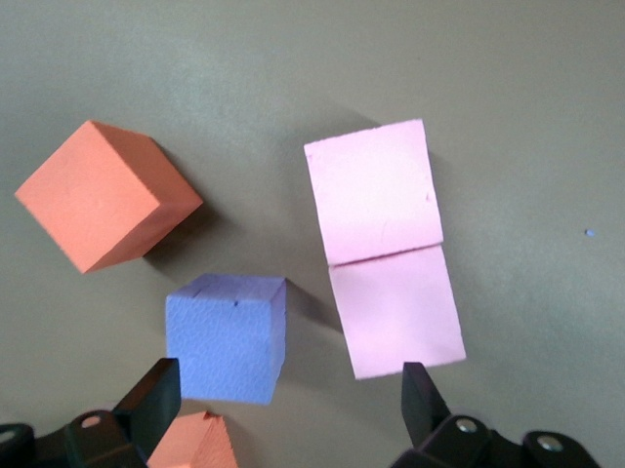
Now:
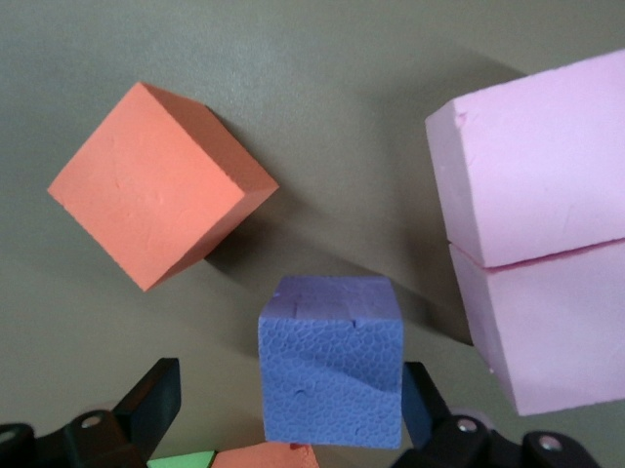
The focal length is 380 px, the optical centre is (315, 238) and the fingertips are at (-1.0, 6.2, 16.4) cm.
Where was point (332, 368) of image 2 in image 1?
[219, 337]
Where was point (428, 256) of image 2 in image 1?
[315, 263]
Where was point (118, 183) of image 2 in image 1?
[69, 192]
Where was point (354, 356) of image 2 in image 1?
[236, 328]
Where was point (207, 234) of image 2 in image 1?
[132, 232]
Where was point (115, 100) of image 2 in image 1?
[71, 131]
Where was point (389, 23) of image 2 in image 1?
[288, 85]
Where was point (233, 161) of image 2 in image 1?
[160, 180]
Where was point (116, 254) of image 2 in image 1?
[64, 245]
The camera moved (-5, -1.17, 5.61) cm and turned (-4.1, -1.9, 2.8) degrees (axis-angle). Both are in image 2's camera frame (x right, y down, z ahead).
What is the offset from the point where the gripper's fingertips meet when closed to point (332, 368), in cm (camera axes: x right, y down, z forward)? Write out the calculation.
Same point in image 1: (219, 337)
Lens distortion: small
With the camera's turn undone = (219, 337) rotated by (4.1, 1.9, -2.8) degrees = (238, 312)
Parallax in x = 238 − 332 = -94 px
Pixels from centre = 238 − 315 = -77 px
Depth = (focal length × move right − pixels from centre × move ahead) ÷ parallax = (380 × (-5) − (-77) × 5.61) ÷ (-94) = (-1900 − (-431.97)) ÷ (-94) = -1468.03 ÷ (-94) = 15.6 cm
Right of the camera = (x − centre x) × depth ÷ focal length = (332 − 315) × 15.6 ÷ 380 = 0.7 cm
Down from the camera = (y − centre y) × depth ÷ focal length = (368 − 238) × 15.6 ÷ 380 = 5.3 cm
Offset = (right, down, depth) − fingertips = (0.7, 5.3, 15.6) − (-1.0, 6.2, 16.4) = (1.7, -0.9, -0.8) cm
If I closed now, would that point be between the fingertips? yes
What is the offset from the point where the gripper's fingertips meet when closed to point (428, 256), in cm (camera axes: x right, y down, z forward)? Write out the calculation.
Same point in image 1: (315, 263)
Lens distortion: small
With the camera's turn undone = (315, 263) rotated by (4.1, 1.9, -2.8) degrees = (328, 235)
Parallax in x = 328 − 428 = -100 px
Pixels from centre = 328 − 315 = 13 px
Depth = (focal length × move right − pixels from centre × move ahead) ÷ parallax = (380 × (-5) − 13 × 5.61) ÷ (-100) = (-1900 − 72.93) ÷ (-100) = -1972.93 ÷ (-100) = 19.7 cm
Right of the camera = (x − centre x) × depth ÷ focal length = (428 − 315) × 19.7 ÷ 380 = 5.9 cm
Down from the camera = (y − centre y) × depth ÷ focal length = (256 − 238) × 19.7 ÷ 380 = 0.9 cm
Offset = (right, down, depth) − fingertips = (5.9, 0.9, 19.7) − (-1.0, 6.2, 16.4) = (6.9, -5.3, 3.3) cm
If I closed now, would that point be between the fingertips? no
